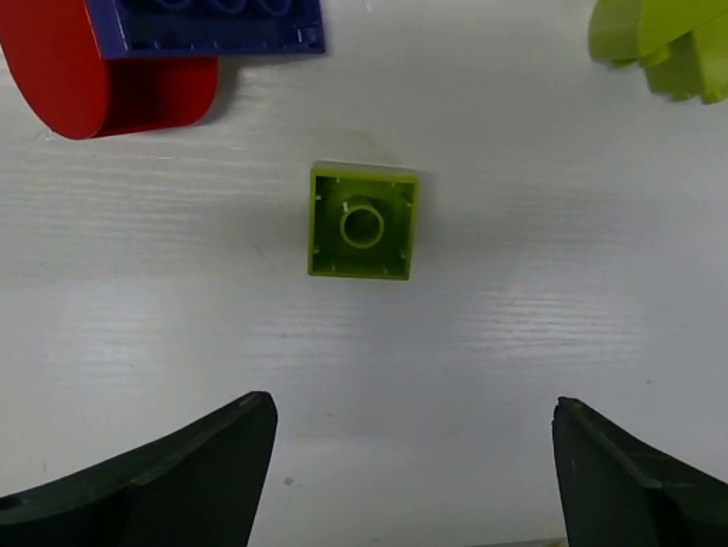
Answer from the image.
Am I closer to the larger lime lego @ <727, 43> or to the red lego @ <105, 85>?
The red lego

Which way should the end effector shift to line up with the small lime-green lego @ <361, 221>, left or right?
Left

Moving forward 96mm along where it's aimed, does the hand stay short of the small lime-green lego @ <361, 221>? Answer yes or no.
No

